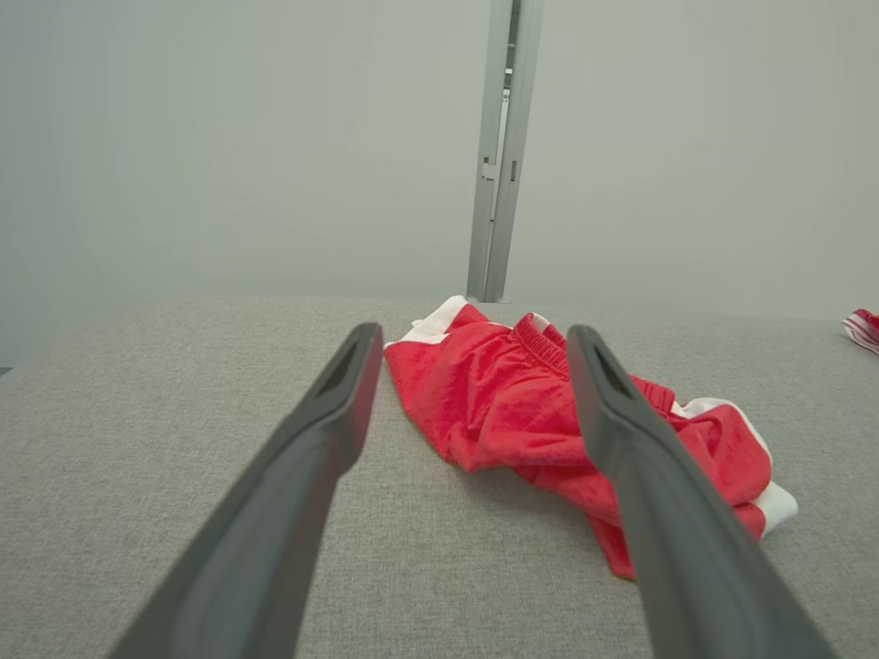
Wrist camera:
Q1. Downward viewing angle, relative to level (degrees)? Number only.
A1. 29

